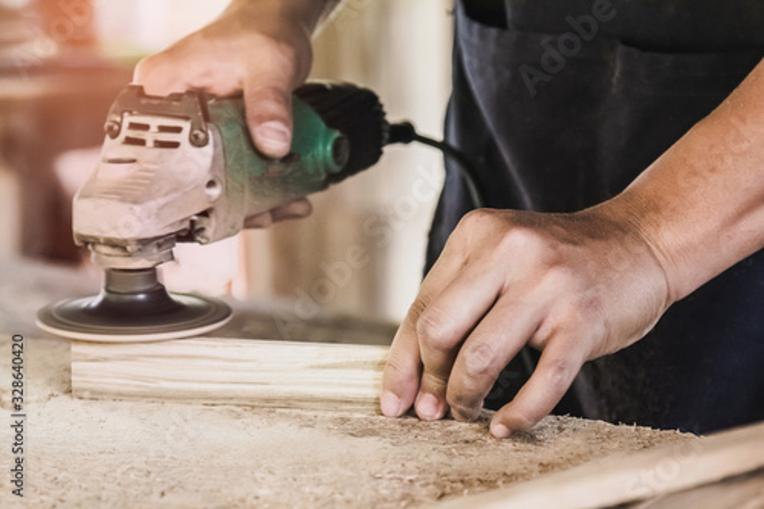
1. Please compute the straight-line distance between the wooden plank @ column 231, row 372 and the sanding disc @ column 133, row 312. Measure in inches. Round it. Answer in JSON.
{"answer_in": 4}
2. Which is at less depth: the wooden plank @ column 231, row 372 or point column 549, row 90? Answer in JSON.
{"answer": "wooden plank @ column 231, row 372"}
3. The power tool is less than 60 inches from camera, true? Answer in JSON.
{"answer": true}
4. Depth check: which is nearer the camera, the sanding disc or point column 488, row 193? Answer in JSON.
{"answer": "sanding disc"}
5. Depth to point column 312, row 427, please. Measure in inches. Round it. Answer in JSON.
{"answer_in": 27}
6. Using depth, how far is the power tool @ column 199, row 196 from point column 549, row 90, in inches? Round it. Answer in JSON.
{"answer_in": 9}
7. Point column 312, row 427 is how far from point column 255, row 104, in inches? Round it. Answer in JSON.
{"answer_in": 10}
8. Estimate the distance from the camera to point column 255, row 104. Measure in inches. Round it. Answer in JSON.
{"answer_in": 34}
